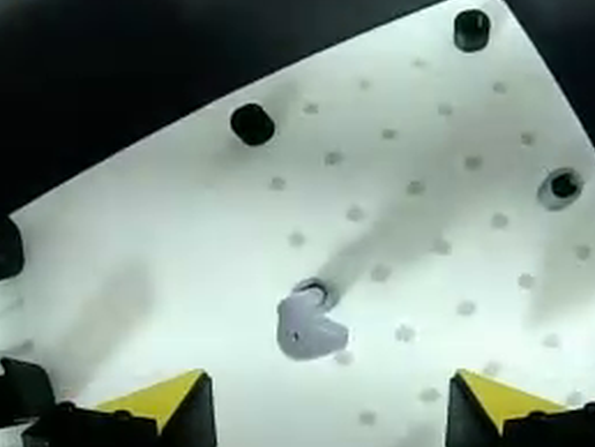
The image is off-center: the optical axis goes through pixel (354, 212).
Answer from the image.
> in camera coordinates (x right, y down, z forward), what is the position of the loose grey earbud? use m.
-0.009, 0.029, 0.116
